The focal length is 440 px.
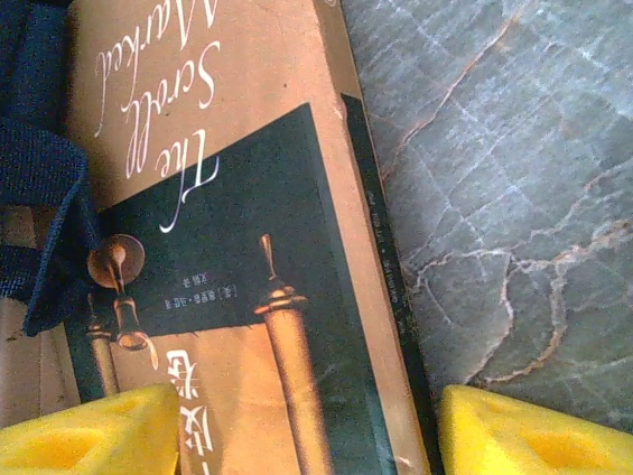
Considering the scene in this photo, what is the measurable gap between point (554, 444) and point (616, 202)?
0.134 ft

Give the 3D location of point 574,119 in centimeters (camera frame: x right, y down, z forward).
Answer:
(4.3, -2.0, 7.3)

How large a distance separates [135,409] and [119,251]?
7.6 cm

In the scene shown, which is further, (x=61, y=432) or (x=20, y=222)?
(x=20, y=222)

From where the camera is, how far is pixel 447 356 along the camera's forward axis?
9.2cm

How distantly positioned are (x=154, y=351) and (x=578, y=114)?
0.126 m

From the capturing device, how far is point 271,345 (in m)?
0.103

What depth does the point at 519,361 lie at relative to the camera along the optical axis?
8.3cm

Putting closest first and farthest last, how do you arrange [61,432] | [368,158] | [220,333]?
[61,432] → [368,158] → [220,333]

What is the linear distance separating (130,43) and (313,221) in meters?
0.085

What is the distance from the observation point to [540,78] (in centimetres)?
7.5

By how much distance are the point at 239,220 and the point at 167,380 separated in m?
0.061

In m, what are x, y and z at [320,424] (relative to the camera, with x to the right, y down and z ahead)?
(0.001, 0.041, 0.097)

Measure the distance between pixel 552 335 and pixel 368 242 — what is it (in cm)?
3.7

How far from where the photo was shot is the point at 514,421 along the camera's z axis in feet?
0.241

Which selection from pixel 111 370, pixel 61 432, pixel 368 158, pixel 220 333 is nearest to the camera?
pixel 61 432

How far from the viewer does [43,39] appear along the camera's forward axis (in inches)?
5.60

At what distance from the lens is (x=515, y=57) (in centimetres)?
7.8

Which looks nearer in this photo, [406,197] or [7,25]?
[406,197]

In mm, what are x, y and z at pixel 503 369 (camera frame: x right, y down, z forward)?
(36, 26, 85)

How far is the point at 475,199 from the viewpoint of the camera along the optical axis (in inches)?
3.35

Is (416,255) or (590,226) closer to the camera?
(590,226)

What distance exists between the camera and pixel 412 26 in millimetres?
89
